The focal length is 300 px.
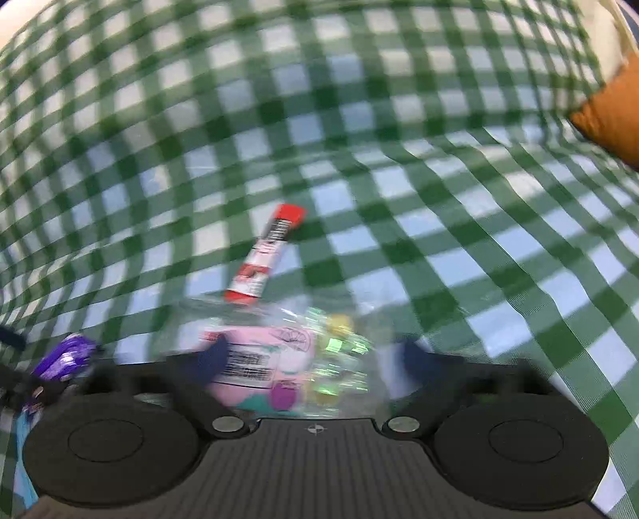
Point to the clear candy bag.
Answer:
(288, 359)

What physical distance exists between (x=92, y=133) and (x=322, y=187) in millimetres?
289

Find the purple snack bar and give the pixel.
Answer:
[64, 359]

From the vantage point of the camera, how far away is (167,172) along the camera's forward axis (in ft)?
0.991

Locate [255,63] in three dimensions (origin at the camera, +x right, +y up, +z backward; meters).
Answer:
(-0.065, 0.219, -0.262)

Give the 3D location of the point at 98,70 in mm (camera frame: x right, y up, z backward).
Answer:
(-268, 243, -230)

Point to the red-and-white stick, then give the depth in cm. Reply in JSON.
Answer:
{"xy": [266, 260], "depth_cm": 22.9}

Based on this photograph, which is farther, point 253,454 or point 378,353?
point 378,353

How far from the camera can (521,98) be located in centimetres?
28.3

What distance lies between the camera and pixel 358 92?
286 millimetres

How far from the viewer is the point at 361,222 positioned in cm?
24.8

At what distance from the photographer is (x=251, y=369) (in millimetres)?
148

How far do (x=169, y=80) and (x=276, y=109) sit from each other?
0.132m

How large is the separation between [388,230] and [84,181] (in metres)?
0.362

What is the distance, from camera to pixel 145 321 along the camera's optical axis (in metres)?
0.207

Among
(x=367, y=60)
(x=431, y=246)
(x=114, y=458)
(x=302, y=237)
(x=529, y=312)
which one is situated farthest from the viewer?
(x=367, y=60)

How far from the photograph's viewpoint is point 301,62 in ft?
0.876

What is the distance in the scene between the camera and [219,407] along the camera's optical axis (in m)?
0.063

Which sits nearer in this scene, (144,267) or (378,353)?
(378,353)

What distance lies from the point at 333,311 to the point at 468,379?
113 mm

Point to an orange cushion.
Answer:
(611,116)
